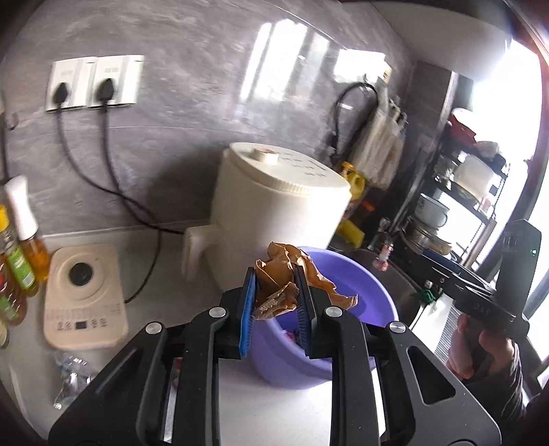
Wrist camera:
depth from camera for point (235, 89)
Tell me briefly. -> Point (235, 89) appears at a camera distance of 0.341 metres.
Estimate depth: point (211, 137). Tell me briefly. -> The range from the camera to point (211, 137) is 0.377 metres.
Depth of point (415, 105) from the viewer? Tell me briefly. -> Looking through the camera, point (415, 105) is about 0.598 metres away.
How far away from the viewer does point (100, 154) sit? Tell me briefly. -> Point (100, 154) appears at a camera distance of 0.264 metres.
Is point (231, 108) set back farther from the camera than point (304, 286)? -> Yep
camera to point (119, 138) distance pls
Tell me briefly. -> In this image, the depth of point (119, 138) is roughly 0.271 metres.
